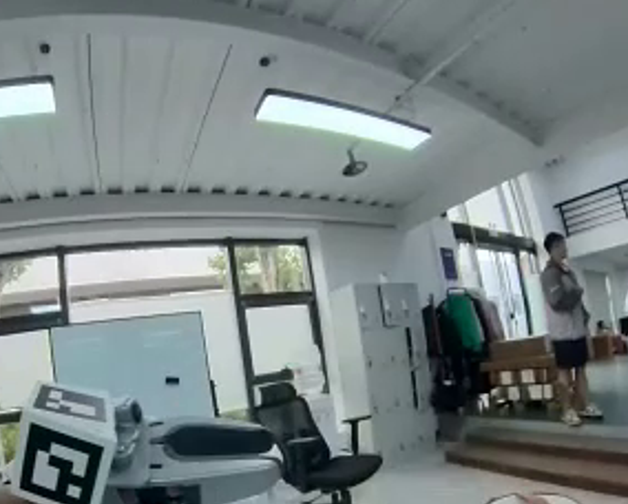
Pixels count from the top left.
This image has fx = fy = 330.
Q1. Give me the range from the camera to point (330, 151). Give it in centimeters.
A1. It's about 304.3 cm away.

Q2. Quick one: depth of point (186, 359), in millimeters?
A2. I'd say 2408 mm.

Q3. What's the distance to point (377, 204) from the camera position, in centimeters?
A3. Estimated at 429.9 cm.

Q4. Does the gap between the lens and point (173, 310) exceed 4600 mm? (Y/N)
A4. N

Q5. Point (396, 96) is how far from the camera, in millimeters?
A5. Point (396, 96) sits about 2466 mm away.

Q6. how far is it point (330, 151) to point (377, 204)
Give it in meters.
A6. ~1.427 m

